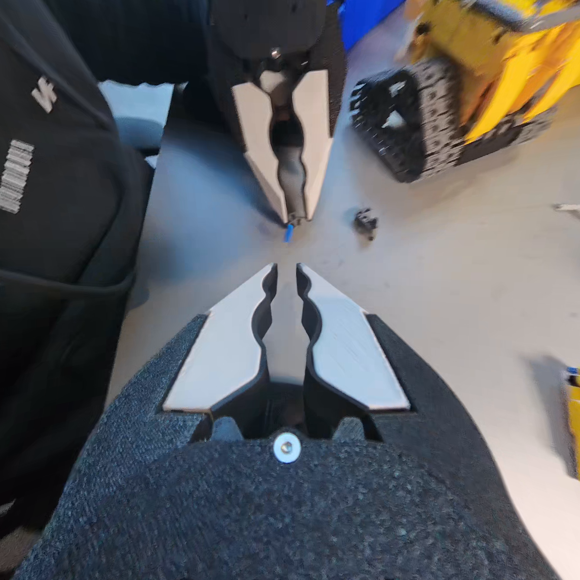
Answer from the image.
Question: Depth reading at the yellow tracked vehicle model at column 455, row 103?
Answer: 20.3 cm or so.

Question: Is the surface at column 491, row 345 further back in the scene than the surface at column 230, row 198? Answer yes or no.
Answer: no

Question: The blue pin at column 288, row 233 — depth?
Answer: It's roughly 21.8 cm from the lens.

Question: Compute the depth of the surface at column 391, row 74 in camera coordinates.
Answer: I'd say 21.6 cm.

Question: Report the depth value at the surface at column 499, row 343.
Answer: Somewhere near 18.4 cm.

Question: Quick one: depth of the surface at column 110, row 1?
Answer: 22.4 cm from the camera.

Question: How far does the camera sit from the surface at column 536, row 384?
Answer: 17.3 cm or so.

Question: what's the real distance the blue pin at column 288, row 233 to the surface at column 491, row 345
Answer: Around 18.2 cm.

